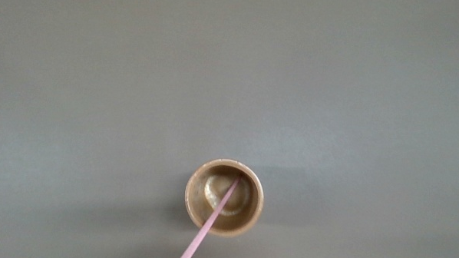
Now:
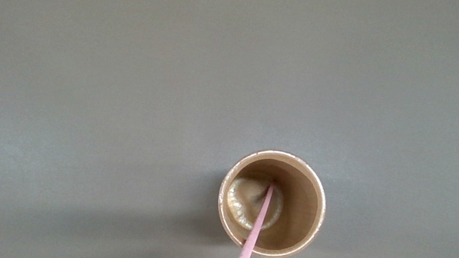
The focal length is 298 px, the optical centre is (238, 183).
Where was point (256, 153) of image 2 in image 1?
[210, 162]
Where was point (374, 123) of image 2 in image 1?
[321, 118]
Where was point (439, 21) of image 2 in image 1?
[371, 24]
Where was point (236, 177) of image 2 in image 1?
[207, 177]
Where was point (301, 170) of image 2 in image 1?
[244, 171]
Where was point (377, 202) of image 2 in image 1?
[328, 183]
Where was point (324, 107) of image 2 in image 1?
[277, 109]
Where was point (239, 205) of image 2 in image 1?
[214, 197]
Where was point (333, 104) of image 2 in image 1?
[285, 106]
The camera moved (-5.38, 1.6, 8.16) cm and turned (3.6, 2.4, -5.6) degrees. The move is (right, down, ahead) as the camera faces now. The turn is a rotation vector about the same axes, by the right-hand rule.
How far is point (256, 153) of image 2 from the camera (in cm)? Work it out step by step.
In image 1: (210, 162)
Lens distortion: small
Corrected for the turn = (210, 162) rotated by (-3.6, -2.4, 5.6) degrees = (199, 177)
Shift in x = 199 - 256 = -57 px
Pixels from centre = 199 - 238 = -39 px
Depth = (focal length * move right - pixels from centre * move ahead) / shift = (298 * (-5.38) - (-39) * 8.16) / (-57) = (-1603.24 - (-318.24)) / (-57) = -1285 / (-57) = 22.5 cm
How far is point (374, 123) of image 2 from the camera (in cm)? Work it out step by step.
In image 1: (321, 118)
Lens distortion: small
Corrected for the turn = (321, 118) rotated by (-3.6, -2.4, 5.6) degrees = (312, 146)
Shift in x = 312 - 374 = -62 px
Pixels from centre = 312 - 238 = 74 px
Depth = (focal length * move right - pixels from centre * move ahead) / shift = (298 * (-5.38) - 74 * 8.16) / (-62) = (-1603.24 - 603.84) / (-62) = -2207.08 / (-62) = 35.6 cm
